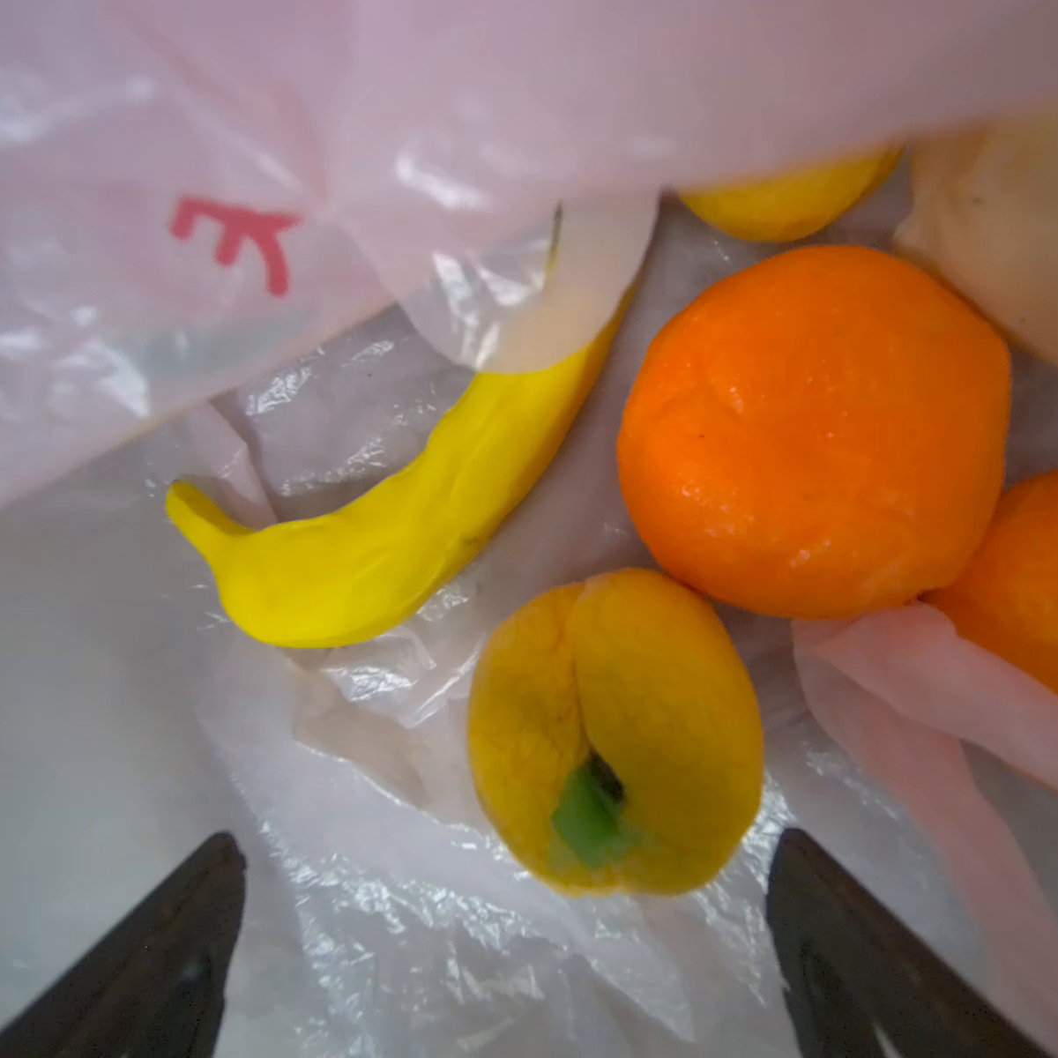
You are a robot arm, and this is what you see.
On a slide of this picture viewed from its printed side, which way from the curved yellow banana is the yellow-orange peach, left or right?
Right

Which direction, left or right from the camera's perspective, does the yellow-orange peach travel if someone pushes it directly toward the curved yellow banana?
Left

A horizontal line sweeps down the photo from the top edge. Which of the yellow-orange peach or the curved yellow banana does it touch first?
The curved yellow banana

